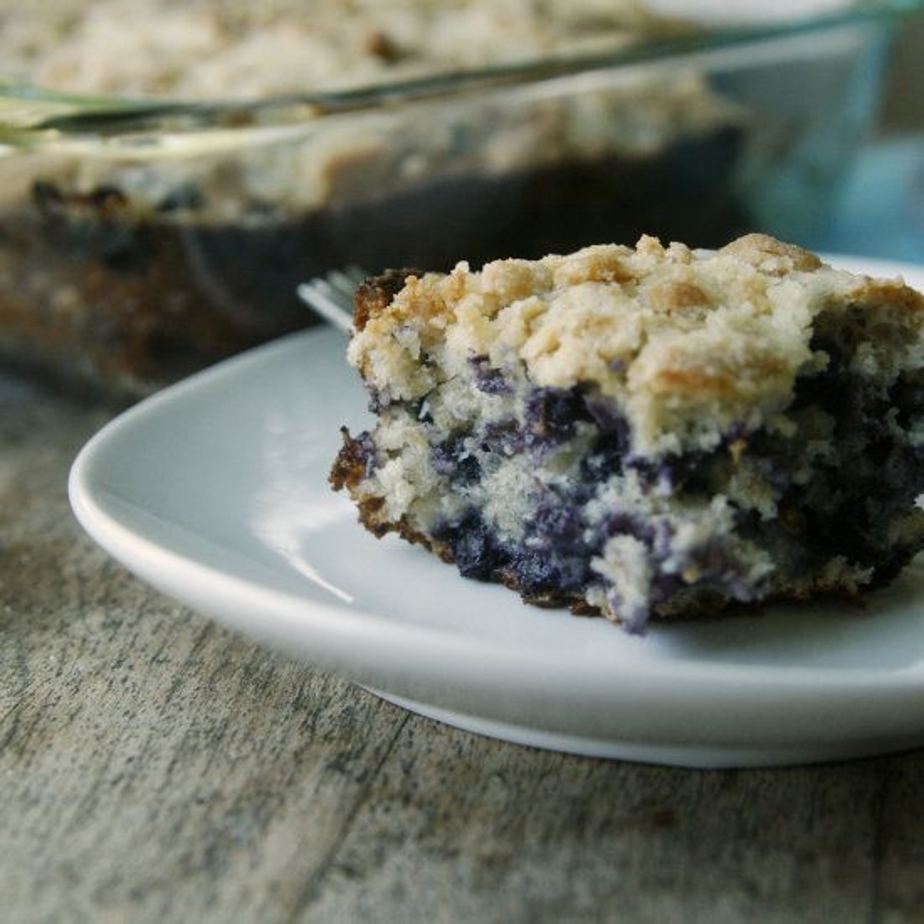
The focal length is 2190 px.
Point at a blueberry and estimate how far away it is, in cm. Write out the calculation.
Location: (474, 548)
Edges: (444, 525), (499, 572)
Span in the image = sqrt((499 - 444)^2 + (572 - 525)^2) = 72 px
True span ≈ 1.0 cm
Depth = focal length * true span / span in the image = 2190 * 1.0 / 72 = 30.4 cm
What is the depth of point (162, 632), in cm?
31.9
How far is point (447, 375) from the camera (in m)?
0.297
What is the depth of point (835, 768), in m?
0.274
